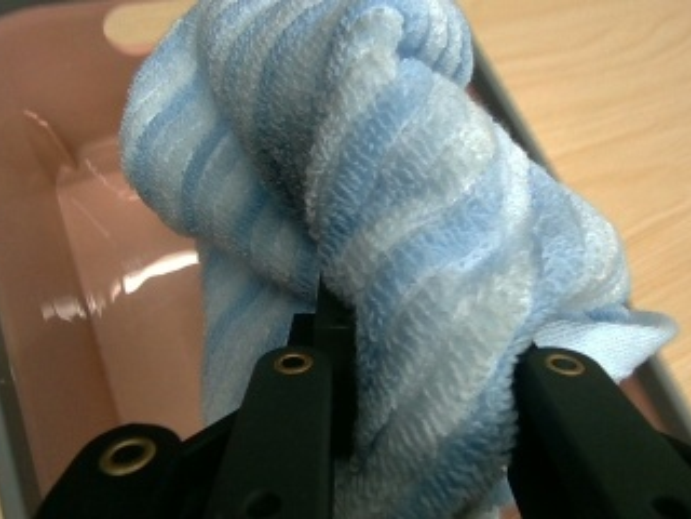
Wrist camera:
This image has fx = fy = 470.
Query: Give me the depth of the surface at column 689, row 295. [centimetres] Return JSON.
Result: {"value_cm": 28.7}
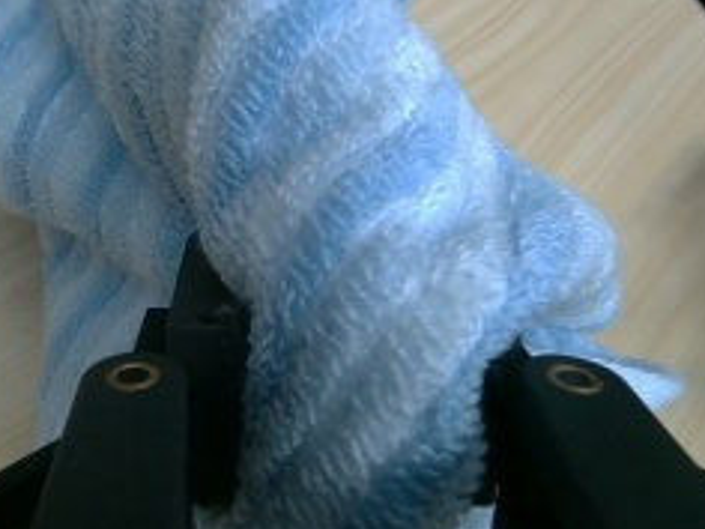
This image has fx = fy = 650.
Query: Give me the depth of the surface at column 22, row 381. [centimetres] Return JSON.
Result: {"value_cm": 15.9}
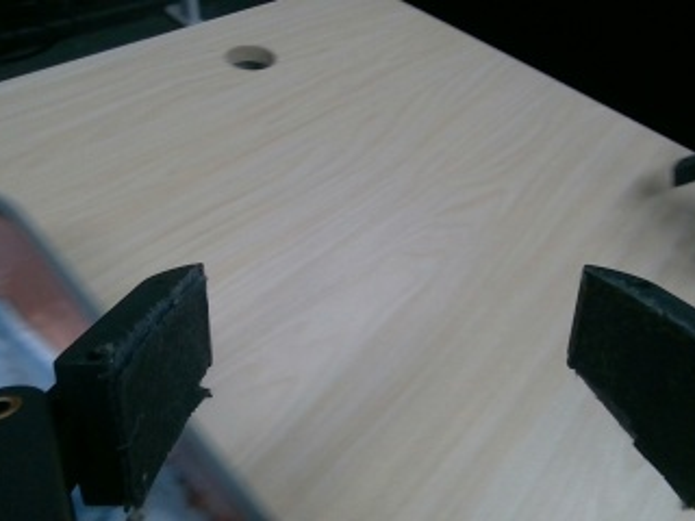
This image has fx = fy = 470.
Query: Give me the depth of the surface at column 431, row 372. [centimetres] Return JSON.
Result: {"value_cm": 28.1}
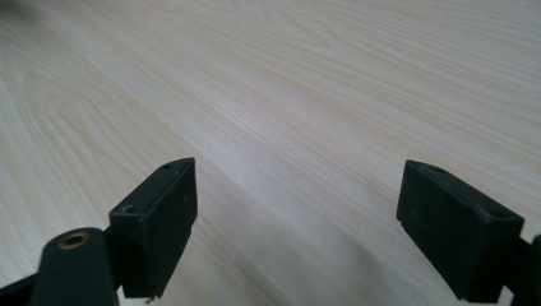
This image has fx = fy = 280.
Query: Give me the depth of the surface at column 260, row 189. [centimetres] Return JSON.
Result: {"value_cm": 13.8}
